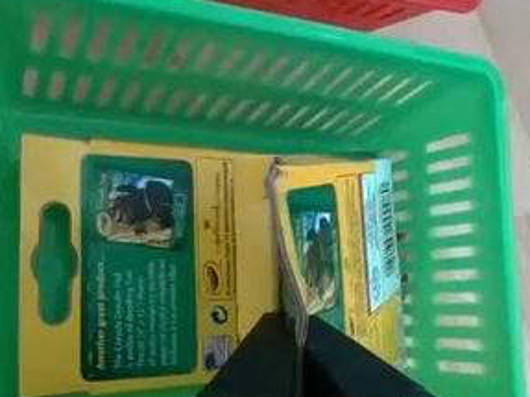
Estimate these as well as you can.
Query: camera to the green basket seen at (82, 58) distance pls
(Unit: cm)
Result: 14.7cm
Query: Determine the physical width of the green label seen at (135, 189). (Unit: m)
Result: 0.030m
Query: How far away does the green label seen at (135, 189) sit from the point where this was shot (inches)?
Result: 6.4in
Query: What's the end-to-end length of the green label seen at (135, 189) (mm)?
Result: 58mm
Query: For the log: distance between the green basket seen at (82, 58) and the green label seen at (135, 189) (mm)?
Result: 36mm
